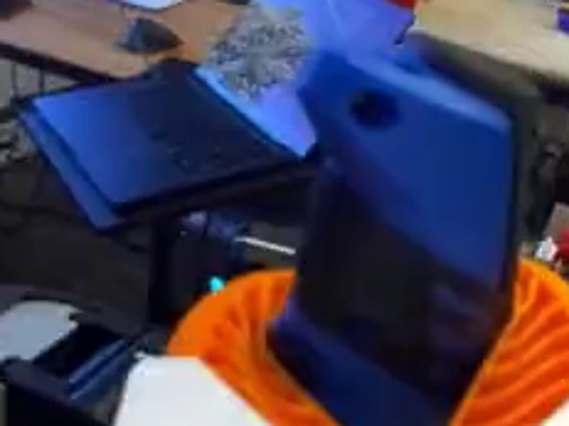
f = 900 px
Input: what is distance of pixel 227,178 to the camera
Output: About 106.3 centimetres
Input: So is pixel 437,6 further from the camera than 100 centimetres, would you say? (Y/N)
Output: Y
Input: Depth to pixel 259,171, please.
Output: About 108.7 centimetres
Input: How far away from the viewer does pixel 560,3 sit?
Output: About 265.8 centimetres
